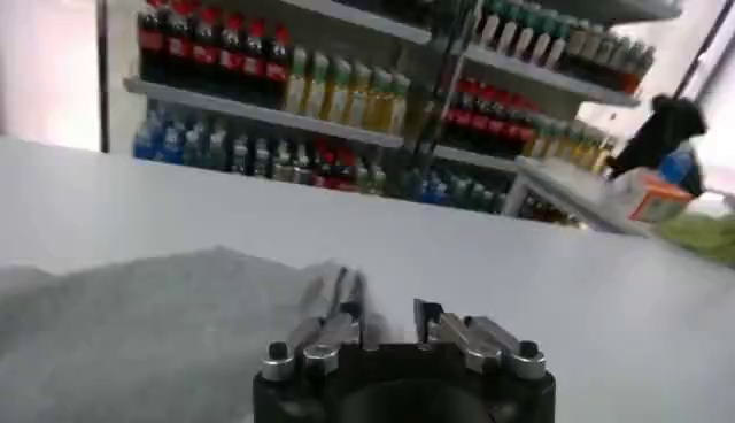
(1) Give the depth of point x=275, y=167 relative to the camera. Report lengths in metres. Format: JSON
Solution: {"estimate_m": 1.306}
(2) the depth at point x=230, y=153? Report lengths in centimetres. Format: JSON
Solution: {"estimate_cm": 130.0}
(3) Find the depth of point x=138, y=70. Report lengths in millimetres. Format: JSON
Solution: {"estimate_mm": 1130}
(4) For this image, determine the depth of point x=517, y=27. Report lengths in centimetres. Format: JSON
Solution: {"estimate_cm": 133.9}
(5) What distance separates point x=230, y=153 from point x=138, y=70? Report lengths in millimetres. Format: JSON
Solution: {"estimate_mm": 354}
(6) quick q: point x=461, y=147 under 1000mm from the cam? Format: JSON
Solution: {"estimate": false}
